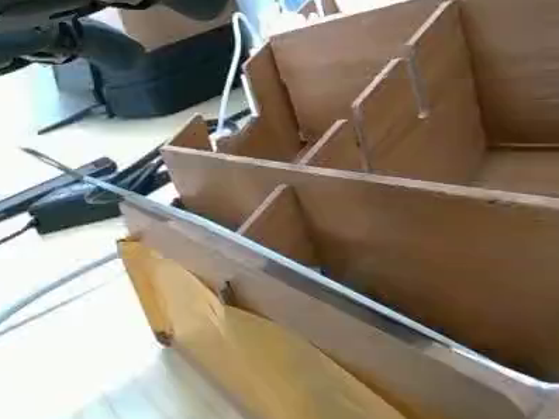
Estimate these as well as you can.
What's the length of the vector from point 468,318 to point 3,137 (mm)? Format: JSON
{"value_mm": 1375}
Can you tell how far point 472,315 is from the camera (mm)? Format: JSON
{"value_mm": 132}
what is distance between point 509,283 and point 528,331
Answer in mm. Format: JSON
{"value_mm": 11}
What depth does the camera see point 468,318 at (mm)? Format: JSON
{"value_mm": 134}
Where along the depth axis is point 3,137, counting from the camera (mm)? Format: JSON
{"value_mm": 1320}
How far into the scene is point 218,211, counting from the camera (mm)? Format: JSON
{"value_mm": 224}
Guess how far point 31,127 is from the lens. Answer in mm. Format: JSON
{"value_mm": 1334}
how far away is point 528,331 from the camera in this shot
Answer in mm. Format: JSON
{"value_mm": 121}
